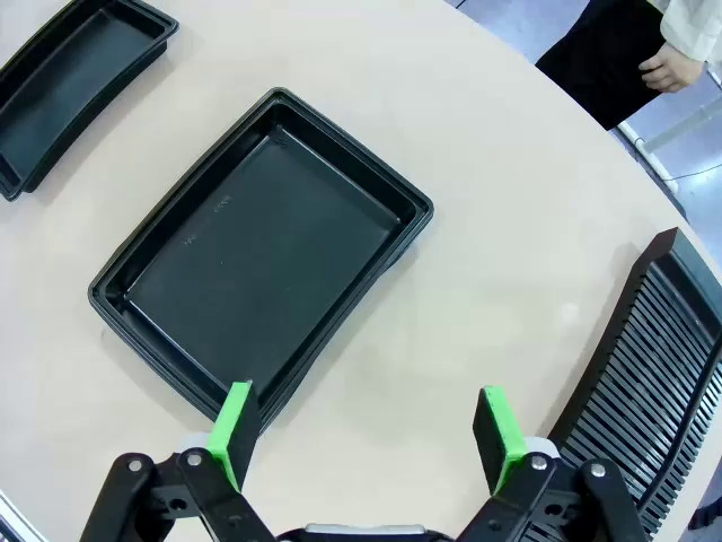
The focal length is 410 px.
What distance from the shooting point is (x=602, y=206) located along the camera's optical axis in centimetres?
31.3

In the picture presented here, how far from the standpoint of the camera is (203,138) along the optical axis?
26.8 cm

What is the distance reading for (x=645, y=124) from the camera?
4.780ft

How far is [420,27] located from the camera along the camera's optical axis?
313mm

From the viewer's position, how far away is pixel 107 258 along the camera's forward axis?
0.805 ft

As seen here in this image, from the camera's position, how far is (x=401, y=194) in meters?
0.258

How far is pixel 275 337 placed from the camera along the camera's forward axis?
0.835ft

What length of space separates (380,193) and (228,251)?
0.359 ft

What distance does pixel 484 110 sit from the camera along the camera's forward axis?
307mm

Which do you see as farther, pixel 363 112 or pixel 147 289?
pixel 363 112

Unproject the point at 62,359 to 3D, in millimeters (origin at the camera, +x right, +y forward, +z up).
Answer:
(-211, 229, -54)

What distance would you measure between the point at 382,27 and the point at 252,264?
237mm

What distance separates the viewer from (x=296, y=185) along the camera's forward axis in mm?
271

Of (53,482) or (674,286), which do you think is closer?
(53,482)

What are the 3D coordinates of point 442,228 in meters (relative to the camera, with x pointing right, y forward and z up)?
(0.060, 0.284, 0.039)

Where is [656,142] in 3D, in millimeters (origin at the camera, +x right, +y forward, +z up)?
(1300, 1349, 616)

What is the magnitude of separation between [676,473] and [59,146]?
60.3cm

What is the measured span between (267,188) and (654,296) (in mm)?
328

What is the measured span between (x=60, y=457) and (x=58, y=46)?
0.359 metres

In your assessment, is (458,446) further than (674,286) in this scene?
No

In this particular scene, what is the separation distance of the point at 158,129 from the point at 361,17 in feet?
0.654
